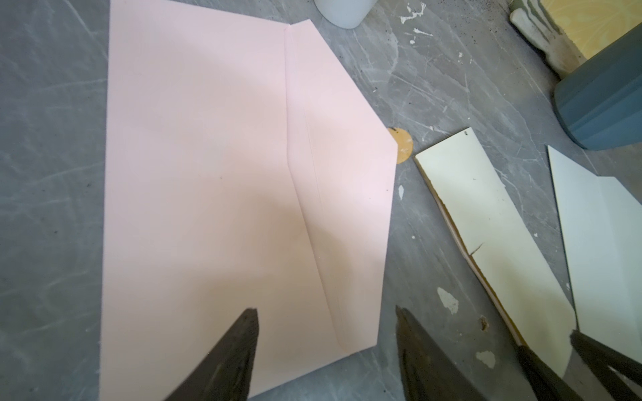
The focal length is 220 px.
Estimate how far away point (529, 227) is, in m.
0.223
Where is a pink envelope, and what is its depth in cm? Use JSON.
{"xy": [252, 146], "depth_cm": 14.0}
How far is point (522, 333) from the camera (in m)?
0.180
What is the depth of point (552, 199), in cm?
25.3
